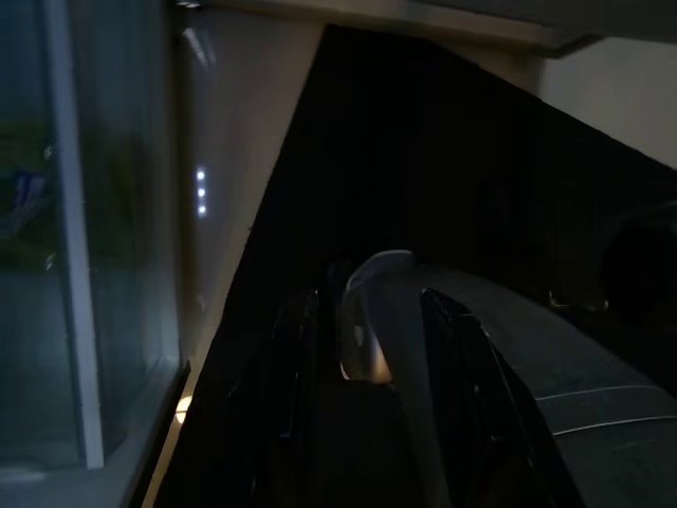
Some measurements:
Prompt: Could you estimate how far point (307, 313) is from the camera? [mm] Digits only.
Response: 96

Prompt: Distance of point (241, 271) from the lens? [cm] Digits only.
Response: 64.1

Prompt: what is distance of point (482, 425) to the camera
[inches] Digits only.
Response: 2.8

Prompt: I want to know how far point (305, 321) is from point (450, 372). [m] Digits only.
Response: 0.032

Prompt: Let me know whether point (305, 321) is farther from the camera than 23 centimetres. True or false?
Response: false

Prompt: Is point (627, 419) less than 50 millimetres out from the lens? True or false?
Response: false

